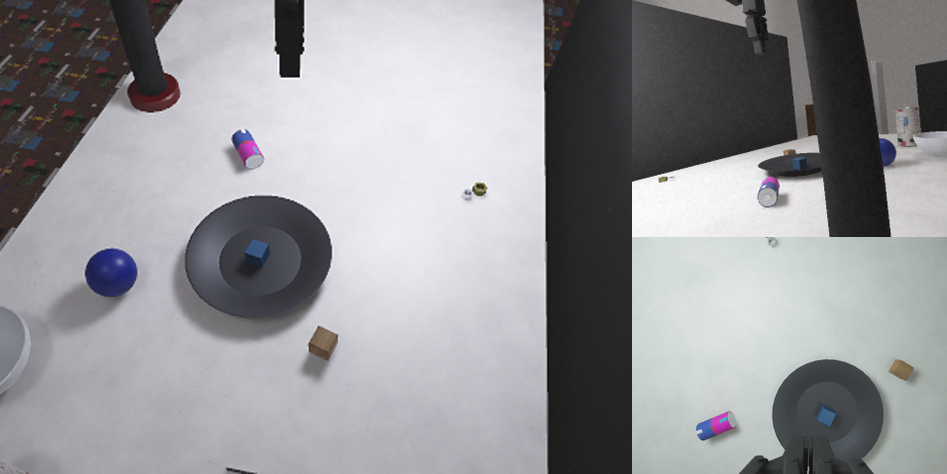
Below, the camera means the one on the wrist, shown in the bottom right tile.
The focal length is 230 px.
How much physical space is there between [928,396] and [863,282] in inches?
9.75

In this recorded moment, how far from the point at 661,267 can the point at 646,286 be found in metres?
0.044

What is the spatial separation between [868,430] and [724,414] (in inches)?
10.46

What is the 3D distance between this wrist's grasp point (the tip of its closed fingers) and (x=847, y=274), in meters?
0.362

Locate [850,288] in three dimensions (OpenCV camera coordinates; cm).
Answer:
(11.5, -12.6, 41.8)

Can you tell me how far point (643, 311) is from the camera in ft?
1.494

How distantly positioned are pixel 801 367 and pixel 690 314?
23.5 cm

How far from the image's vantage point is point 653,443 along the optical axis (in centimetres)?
46.2

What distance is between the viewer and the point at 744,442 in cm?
44.5

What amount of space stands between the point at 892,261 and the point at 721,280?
322 mm

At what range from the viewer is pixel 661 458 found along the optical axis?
46.1 cm

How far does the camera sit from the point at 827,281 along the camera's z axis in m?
0.422

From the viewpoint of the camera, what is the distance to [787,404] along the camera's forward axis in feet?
1.390

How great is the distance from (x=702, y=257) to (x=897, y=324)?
15.27 inches

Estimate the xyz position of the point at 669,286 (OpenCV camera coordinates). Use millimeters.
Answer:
(-224, -131, 449)

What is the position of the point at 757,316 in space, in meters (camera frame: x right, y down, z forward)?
(-0.059, -0.074, 0.436)

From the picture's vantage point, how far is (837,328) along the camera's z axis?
423mm

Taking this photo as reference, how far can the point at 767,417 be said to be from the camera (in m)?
0.440

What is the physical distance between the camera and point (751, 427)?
44.3cm

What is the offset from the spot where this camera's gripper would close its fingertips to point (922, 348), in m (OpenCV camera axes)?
(0.239, -0.073, 0.269)
